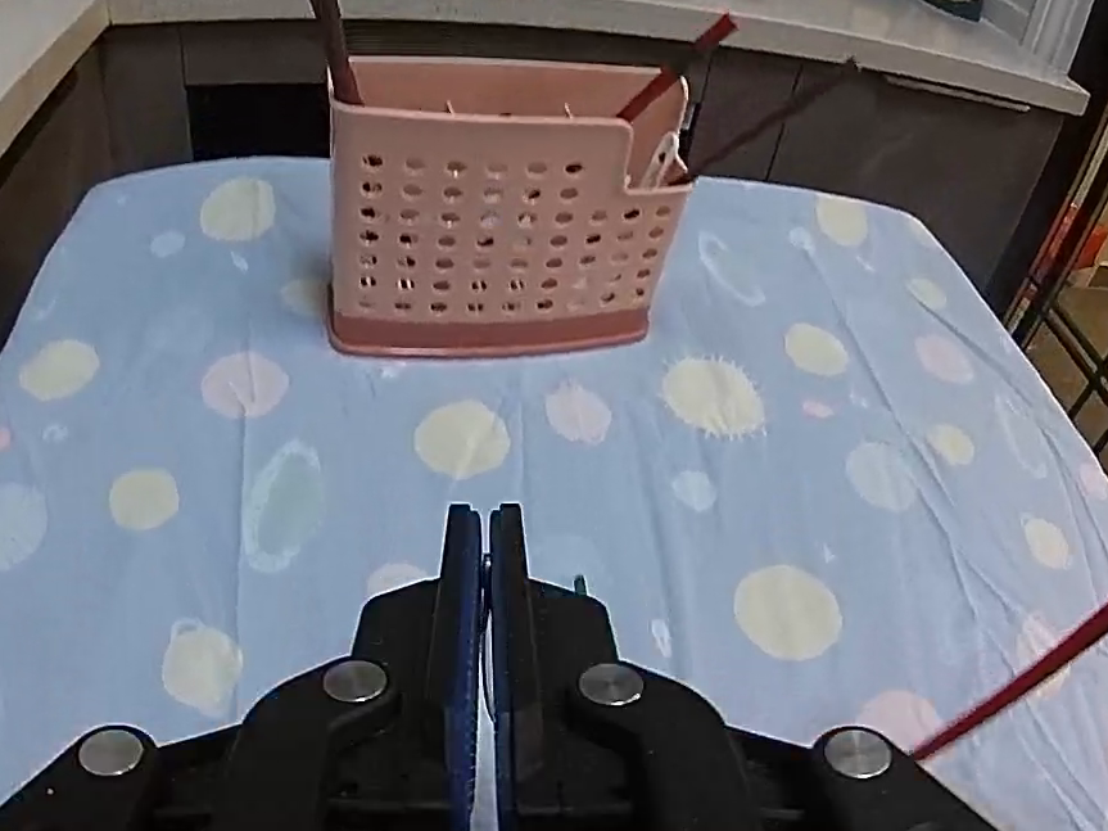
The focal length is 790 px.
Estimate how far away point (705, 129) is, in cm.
91.3
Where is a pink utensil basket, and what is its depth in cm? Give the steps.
Position in the image: (493, 213)
Endpoints: (333, 205), (682, 210)
Size in pixels = sqrt((682 - 333)^2 + (210 - 205)^2) = 349 px
True size ≈ 17.9 cm
Depth = focal length * true size / size in pixels = 790 * 17.9 / 349 = 40.5 cm
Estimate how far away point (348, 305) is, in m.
0.406
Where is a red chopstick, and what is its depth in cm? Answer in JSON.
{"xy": [714, 34], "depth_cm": 31.4}
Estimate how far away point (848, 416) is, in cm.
42.6
